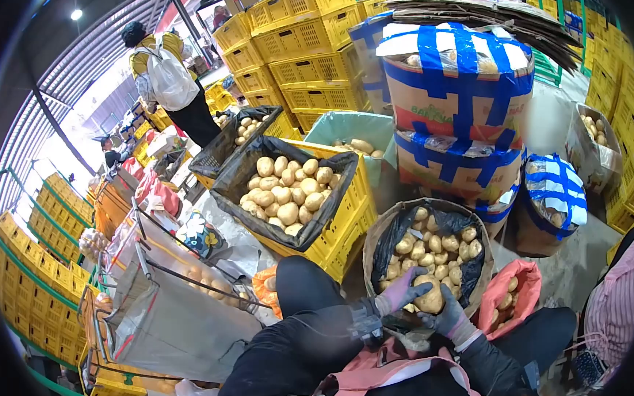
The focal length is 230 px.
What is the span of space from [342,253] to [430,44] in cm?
81.0

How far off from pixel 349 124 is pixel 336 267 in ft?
2.587

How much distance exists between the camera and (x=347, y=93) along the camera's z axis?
1.269m

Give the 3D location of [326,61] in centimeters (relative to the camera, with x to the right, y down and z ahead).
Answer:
(4.8, -80.2, 113.8)

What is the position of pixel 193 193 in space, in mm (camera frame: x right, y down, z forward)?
(-1204, -36, 1943)

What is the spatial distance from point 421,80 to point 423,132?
0.669ft

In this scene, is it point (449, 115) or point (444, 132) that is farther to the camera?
point (444, 132)

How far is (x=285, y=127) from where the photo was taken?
1432 millimetres

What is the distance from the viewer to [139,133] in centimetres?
338.3

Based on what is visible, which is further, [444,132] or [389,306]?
[444,132]

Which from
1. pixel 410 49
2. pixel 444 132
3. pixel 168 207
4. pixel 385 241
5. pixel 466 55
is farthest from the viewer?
pixel 168 207

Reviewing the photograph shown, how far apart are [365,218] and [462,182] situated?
485mm

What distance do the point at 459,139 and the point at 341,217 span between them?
497 mm

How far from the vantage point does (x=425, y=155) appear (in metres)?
0.627

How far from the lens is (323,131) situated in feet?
4.193

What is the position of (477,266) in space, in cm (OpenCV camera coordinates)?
(56.9, 24.7, 62.3)

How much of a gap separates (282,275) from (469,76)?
2.066 ft

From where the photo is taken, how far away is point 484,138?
1.645 feet

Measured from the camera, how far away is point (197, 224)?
1317 millimetres

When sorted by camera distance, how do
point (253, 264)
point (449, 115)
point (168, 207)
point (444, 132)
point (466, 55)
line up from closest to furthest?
point (466, 55), point (449, 115), point (444, 132), point (253, 264), point (168, 207)

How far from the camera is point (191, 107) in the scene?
4.405 ft

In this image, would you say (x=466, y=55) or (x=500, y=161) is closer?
(x=466, y=55)

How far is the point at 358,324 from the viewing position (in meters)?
0.397
